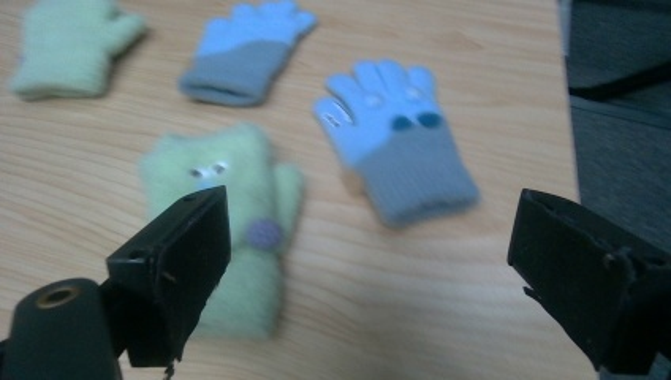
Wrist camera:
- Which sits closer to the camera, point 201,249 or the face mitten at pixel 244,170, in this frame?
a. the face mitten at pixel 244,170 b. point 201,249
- b. point 201,249
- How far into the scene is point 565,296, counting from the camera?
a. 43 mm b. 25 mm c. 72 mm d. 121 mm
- c. 72 mm
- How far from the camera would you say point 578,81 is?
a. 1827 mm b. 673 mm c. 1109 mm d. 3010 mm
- c. 1109 mm
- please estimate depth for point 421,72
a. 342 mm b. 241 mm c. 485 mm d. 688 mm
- b. 241 mm
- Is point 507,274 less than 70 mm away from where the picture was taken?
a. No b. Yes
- a. No
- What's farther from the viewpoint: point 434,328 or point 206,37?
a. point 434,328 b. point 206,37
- b. point 206,37
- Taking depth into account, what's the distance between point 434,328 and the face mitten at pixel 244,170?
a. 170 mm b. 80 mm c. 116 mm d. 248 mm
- c. 116 mm
